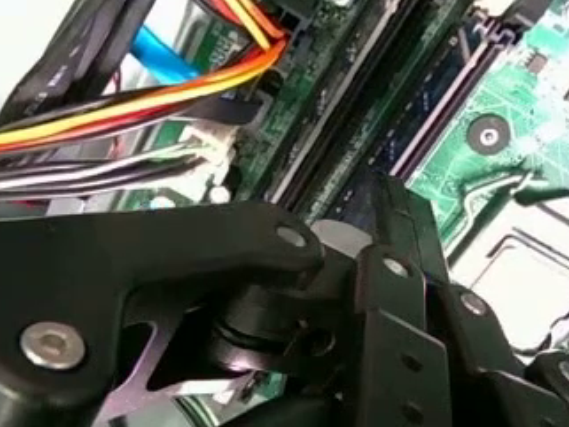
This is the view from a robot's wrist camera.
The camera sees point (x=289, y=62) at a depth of 7.5 in.
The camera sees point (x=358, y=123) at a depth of 7.5 in.
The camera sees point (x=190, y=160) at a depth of 7.2 in.
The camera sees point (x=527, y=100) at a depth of 7.4 in.
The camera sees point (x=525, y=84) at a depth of 7.3 in.
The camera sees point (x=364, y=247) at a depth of 4.9 in.
